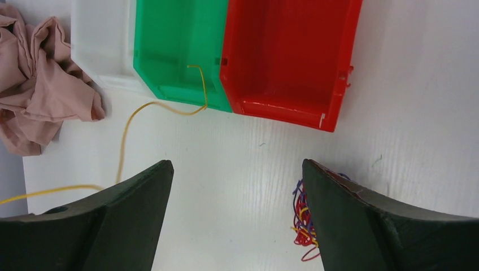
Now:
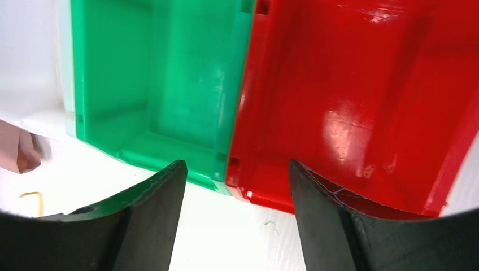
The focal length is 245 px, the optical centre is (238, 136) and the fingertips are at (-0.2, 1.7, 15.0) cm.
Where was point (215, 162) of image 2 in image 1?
[213, 66]
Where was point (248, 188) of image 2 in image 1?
[242, 95]
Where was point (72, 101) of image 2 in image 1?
[132, 42]
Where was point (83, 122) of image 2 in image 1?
[138, 56]
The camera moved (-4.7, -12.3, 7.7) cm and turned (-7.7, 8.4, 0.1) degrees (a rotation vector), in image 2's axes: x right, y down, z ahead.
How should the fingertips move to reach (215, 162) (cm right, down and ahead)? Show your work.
Same point in image 1: (213, 66)
Lens distortion: small
Corrected for the turn = (213, 66) rotated by (7.7, -8.4, -0.1) degrees = (173, 26)
Shift in y = 26 − 162 = -136 px
Pixels from centre = 26 − 136 = -110 px
Depth = (focal length × move down − pixels from centre × move ahead) ÷ shift = (245 × (-12.3) − (-110) × 7.7) ÷ (-136) = (-3013.5 − (-847)) ÷ (-136) = -2166.5 ÷ (-136) = 15.9 cm
Right of the camera = (x − centre x) × depth ÷ focal length = (215 − 238) × 15.9 ÷ 245 = -1.5 cm
Down from the camera = (y − centre y) × depth ÷ focal length = (162 − 136) × 15.9 ÷ 245 = 1.7 cm
From the fingertips = (right, down, depth) − fingertips = (-1.5, 1.7, 15.9) − (-0.2, 1.7, 15.0) = (-1.3, 0.0, 0.9) cm
If I closed now, would that point be between the fingertips? maybe
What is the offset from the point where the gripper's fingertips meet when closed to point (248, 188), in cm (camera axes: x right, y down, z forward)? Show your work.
Same point in image 1: (242, 95)
Lens distortion: small
Corrected for the turn = (242, 95) rotated by (7.7, -8.4, -0.1) degrees = (205, 60)
Shift in y = 60 − 188 = -128 px
Pixels from centre = 60 − 136 = -76 px
Depth = (focal length × move down − pixels from centre × move ahead) ÷ shift = (245 × (-12.3) − (-76) × 7.7) ÷ (-128) = (-3013.5 − (-585.2)) ÷ (-128) = -2428.3 ÷ (-128) = 19.0 cm
Right of the camera = (x − centre x) × depth ÷ focal length = (248 − 238) × 19.0 ÷ 245 = 0.8 cm
Down from the camera = (y − centre y) × depth ÷ focal length = (188 − 136) × 19.0 ÷ 245 = 4.0 cm
From the fingertips = (right, down, depth) − fingertips = (0.8, 4.0, 19.0) − (-0.2, 1.7, 15.0) = (1.0, 2.3, 4.0) cm
If I closed now, would that point be between the fingertips? no
